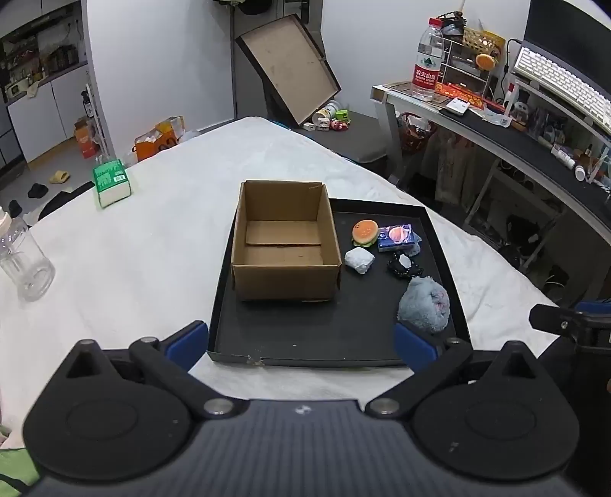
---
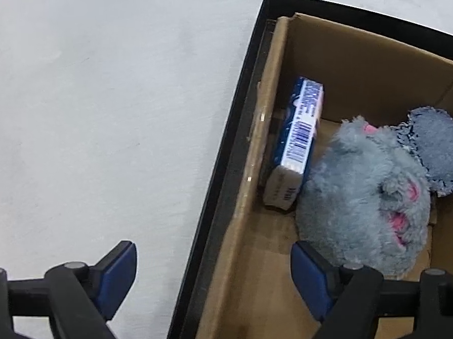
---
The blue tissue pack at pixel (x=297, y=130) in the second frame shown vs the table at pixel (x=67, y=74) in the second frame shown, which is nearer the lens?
I'd say the blue tissue pack.
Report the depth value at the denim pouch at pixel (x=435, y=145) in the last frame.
I'd say 0.205 meters.
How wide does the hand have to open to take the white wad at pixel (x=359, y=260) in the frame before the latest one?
Approximately 0.047 meters.
